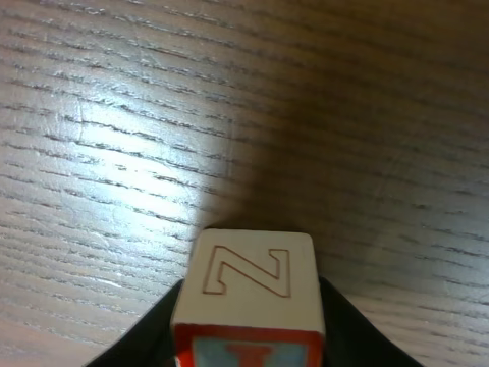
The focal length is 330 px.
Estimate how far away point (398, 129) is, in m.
0.074
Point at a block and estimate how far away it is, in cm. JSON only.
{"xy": [248, 319], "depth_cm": 6.7}
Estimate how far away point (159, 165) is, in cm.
8.3
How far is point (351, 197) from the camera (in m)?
0.083
